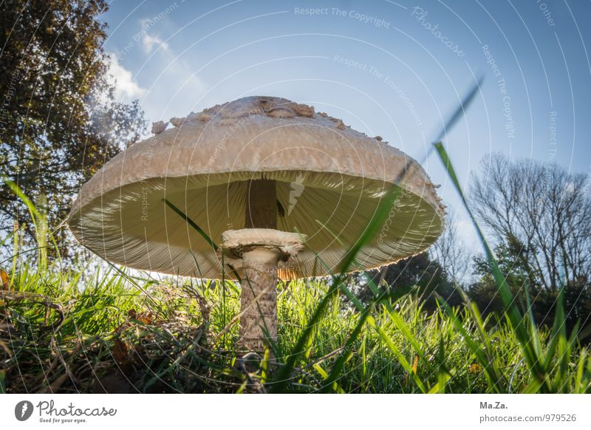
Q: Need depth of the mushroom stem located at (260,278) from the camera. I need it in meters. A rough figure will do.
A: 0.29 meters
